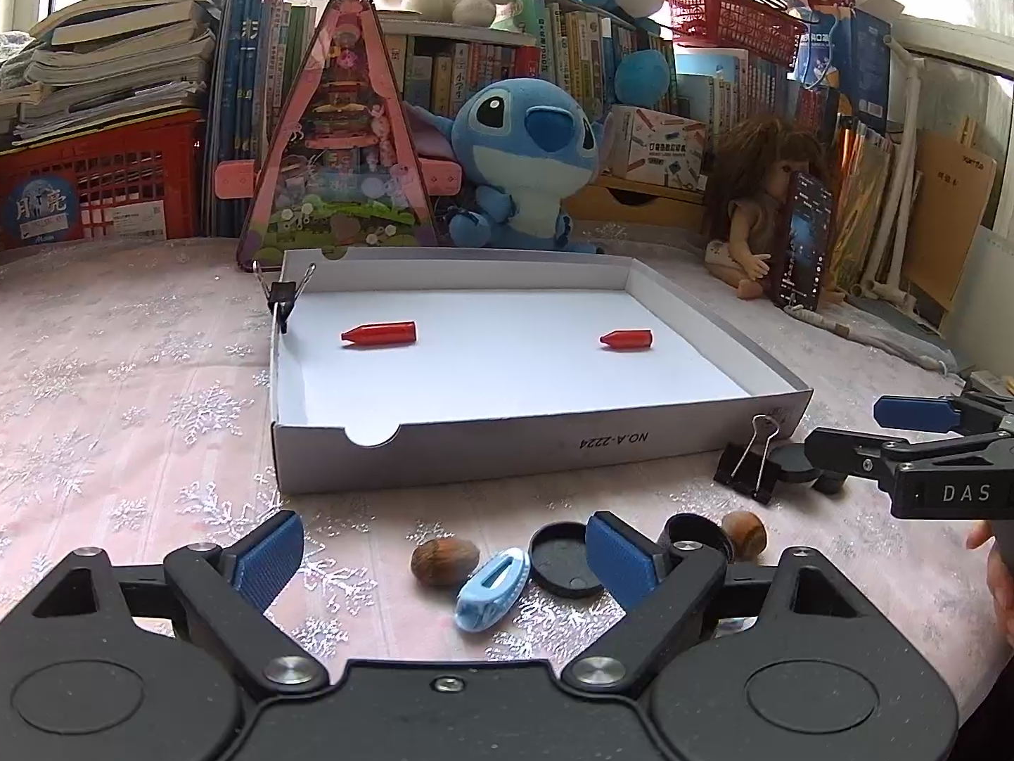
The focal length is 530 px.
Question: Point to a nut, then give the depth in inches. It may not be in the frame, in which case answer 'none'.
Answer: <443, 562>, 6.6 inches

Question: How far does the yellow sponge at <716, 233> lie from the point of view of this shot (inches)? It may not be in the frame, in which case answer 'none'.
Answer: none

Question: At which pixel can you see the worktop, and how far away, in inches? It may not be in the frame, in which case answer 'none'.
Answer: <65, 399>, 9.2 inches

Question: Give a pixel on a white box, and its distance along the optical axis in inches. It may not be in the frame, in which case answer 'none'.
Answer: <698, 441>, 9.8 inches

